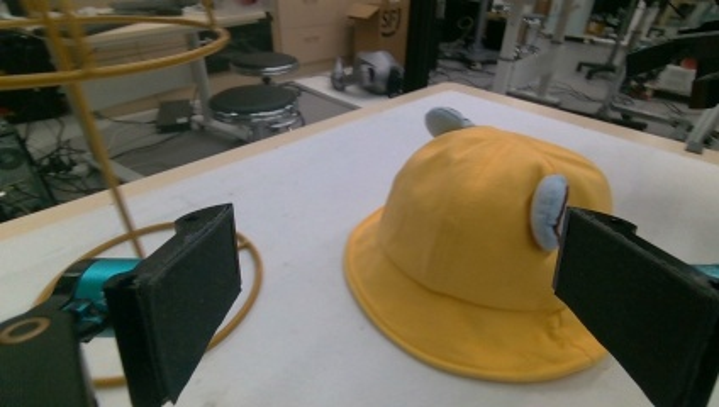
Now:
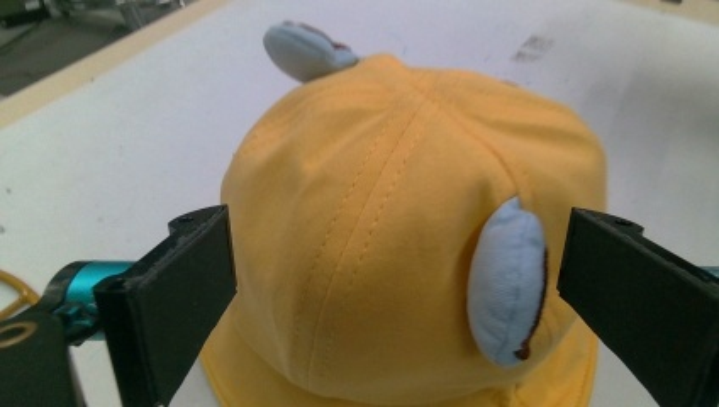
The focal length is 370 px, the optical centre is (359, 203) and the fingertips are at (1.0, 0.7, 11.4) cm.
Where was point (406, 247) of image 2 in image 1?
[502, 190]
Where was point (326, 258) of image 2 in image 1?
[464, 188]
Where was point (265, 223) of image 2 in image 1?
[429, 182]
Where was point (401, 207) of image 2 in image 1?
[500, 170]
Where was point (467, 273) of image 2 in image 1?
[531, 199]
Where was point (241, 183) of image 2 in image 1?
[415, 167]
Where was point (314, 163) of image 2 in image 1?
[459, 154]
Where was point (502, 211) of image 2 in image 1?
[548, 177]
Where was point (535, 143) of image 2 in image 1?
[564, 164]
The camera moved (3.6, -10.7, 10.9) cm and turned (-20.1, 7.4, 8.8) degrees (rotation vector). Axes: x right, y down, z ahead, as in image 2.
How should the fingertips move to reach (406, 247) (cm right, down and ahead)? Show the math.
Match in image 1: (502, 190)
Lens distortion: small
Without the rotation = (502, 190) rotated by (20.1, -7.4, -8.8) degrees = (445, 37)
Shift in y = 37 - 247 = -210 px
Pixels from centre = 37 - 203 = -166 px
Depth = (focal length · move down - pixels from centre · move ahead) / shift = (370 · (-10.7) - (-166) · 10.9) / (-210) = (-3959 - (-1809.4)) / (-210) = -2149.6 / (-210) = 10.2 cm
Right of the camera = (x - centre x) · depth / focal length = (406 - 359) · 10.2 / 370 = 1.3 cm
Down from the camera = (y - centre y) · depth / focal length = (247 - 203) · 10.2 / 370 = 1.2 cm
From the fingertips = (right, down, depth) - fingertips = (1.3, 1.2, 10.2) - (1.0, 0.7, 11.4) = (0.3, 0.5, -1.2) cm
Between the fingers? yes
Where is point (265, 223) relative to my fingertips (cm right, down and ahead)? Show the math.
Match in image 1: (429, 182)
Lens distortion: small
Without the rotation = (429, 182) rotated by (20.1, -7.4, -8.8) degrees = (369, 37)
Shift in y = 37 - 223 = -186 px
Pixels from centre = 37 - 203 = -166 px
Depth = (focal length · move down - pixels from centre · move ahead) / shift = (370 · (-10.7) - (-166) · 10.9) / (-186) = (-3959 - (-1809.4)) / (-186) = -2149.6 / (-186) = 11.6 cm
Right of the camera = (x - centre x) · depth / focal length = (265 - 359) · 11.6 / 370 = -2.9 cm
Down from the camera = (y - centre y) · depth / focal length = (223 - 203) · 11.6 / 370 = 0.6 cm
From the fingertips = (right, down, depth) - fingertips = (-2.9, 0.6, 11.6) - (1.0, 0.7, 11.4) = (-3.9, -0.1, 0.2) cm
Between the fingers? maybe
